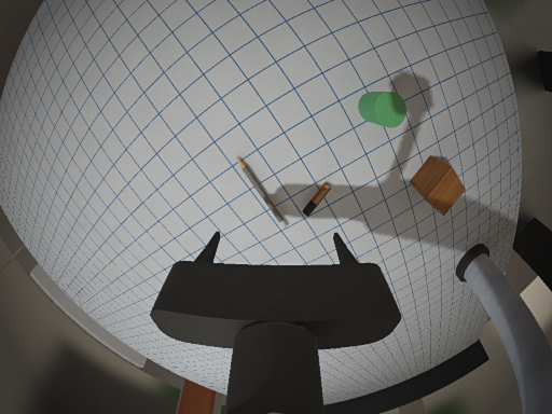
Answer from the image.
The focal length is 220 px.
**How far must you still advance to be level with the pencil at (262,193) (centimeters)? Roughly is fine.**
About 8 centimeters along the axis.

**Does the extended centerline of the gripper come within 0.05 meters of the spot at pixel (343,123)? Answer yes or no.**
No

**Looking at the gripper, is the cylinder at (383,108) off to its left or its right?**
right

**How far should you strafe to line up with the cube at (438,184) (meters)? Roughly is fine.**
0.18 meters to the right or so.

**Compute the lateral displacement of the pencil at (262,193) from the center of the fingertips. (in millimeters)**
Looks like 17 millimeters to the left.

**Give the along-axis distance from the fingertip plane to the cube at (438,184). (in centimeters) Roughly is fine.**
About 4 centimeters along the axis.

